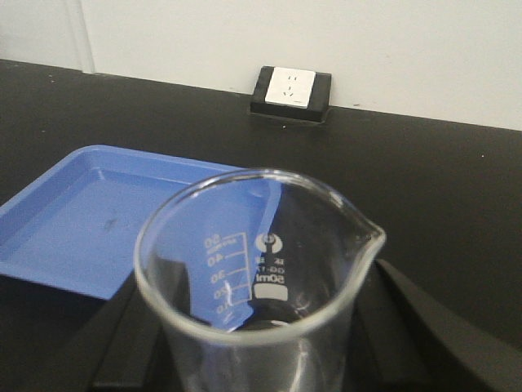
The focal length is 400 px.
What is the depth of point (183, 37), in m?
0.87
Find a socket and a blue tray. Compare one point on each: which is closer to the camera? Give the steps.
Socket: pixel (289, 93), depth ≈ 79.7 cm
Blue tray: pixel (69, 229), depth ≈ 50.8 cm
Depths: 50.8 < 79.7
Closer: blue tray
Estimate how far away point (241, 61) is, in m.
0.86
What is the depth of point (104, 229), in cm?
50.9
